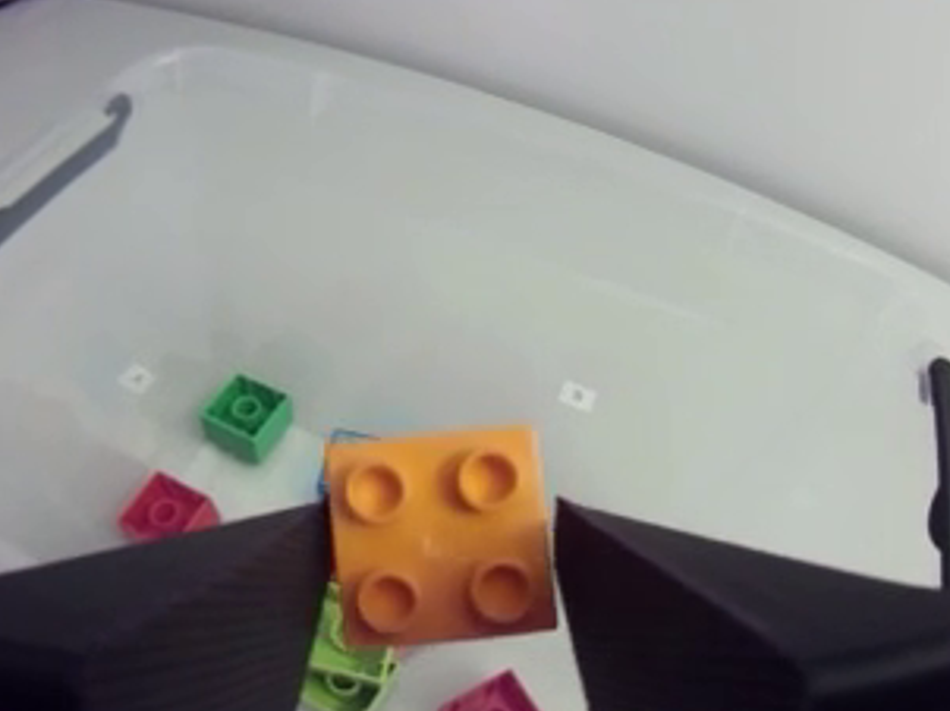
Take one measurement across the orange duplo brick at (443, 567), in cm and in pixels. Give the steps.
True span: about 3.8 cm
Edges: (431, 431), (451, 641)
Apparent span = sqrt((451 - 431)^2 + (641 - 431)^2) = 211 px
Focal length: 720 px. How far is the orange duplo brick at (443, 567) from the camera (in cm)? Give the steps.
Depth = focal length * true span / apparent span = 720 * 3.8 / 211 = 13.0 cm
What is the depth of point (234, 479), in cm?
32.1
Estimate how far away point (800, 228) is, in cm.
50.4
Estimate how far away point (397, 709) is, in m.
0.259
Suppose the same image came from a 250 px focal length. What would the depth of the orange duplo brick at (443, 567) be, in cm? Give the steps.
Depth = focal length * true span / apparent span = 250 * 3.8 / 211 = 4.5 cm
